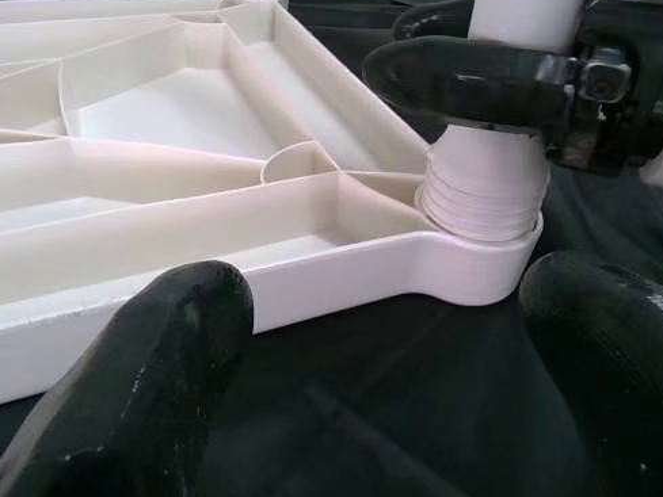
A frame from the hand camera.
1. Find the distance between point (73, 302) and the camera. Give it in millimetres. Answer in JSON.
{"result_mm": 188}
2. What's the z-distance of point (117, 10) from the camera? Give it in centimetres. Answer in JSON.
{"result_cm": 34.7}
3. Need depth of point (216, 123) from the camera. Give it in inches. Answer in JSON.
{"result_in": 11.5}
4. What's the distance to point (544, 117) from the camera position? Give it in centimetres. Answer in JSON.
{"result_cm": 14.7}
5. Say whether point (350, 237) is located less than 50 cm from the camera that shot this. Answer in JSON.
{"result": true}
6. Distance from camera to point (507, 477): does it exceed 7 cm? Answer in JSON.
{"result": true}
